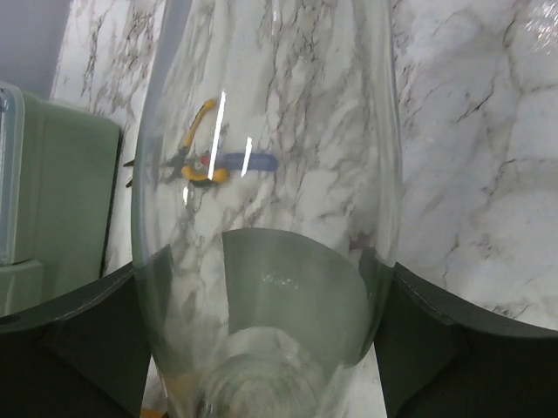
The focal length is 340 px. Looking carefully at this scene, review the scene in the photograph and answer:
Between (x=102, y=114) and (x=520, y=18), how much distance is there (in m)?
0.43

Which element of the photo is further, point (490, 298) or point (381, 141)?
point (381, 141)

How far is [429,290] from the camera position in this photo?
0.314 feet

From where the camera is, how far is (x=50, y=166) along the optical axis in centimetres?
34.1

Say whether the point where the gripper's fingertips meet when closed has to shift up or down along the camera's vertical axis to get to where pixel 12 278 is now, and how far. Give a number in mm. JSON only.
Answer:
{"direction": "down", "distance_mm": 45}

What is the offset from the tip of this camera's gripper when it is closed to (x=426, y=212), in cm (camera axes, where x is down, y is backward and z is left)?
(-1.9, -8.2, -10.5)

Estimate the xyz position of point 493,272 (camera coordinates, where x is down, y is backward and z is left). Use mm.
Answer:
(37, -212, -132)

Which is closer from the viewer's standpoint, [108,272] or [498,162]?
[498,162]

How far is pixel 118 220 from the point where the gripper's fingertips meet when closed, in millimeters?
335

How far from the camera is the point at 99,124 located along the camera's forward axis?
377 mm

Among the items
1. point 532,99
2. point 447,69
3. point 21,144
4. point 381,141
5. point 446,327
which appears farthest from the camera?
point 21,144

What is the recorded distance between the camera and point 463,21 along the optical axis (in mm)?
212

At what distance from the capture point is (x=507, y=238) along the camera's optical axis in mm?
207

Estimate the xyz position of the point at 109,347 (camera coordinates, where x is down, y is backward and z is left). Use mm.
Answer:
(37, -94, 48)

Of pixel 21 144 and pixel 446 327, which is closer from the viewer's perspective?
pixel 446 327

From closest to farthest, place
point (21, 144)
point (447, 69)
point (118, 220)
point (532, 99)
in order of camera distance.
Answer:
1. point (532, 99)
2. point (447, 69)
3. point (21, 144)
4. point (118, 220)

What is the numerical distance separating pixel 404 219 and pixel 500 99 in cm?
9.3

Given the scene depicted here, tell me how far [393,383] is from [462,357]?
4.8cm

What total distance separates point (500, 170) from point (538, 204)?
2.8 centimetres

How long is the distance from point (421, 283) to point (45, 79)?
58.6 cm

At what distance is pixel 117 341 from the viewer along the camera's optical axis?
0.321ft

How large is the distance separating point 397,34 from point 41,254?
0.40 metres

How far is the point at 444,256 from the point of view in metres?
0.23

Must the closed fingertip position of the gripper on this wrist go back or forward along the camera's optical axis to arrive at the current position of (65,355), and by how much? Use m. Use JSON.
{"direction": "back", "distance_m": 0.074}

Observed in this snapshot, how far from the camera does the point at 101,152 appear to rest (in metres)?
0.39

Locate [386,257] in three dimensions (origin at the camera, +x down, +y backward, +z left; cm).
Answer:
(3.2, -24.8, -7.6)

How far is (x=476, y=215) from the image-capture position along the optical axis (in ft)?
0.70
